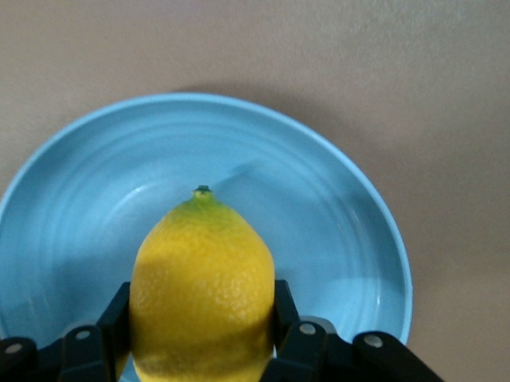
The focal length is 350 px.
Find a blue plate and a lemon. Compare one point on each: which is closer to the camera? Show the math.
Blue plate: pixel (78, 208), depth ≈ 16.9 cm
Lemon: pixel (202, 283), depth ≈ 12.2 cm
Depths: 12.2 < 16.9
Closer: lemon
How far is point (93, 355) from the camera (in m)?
0.098
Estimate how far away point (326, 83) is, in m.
0.157
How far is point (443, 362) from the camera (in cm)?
18.3
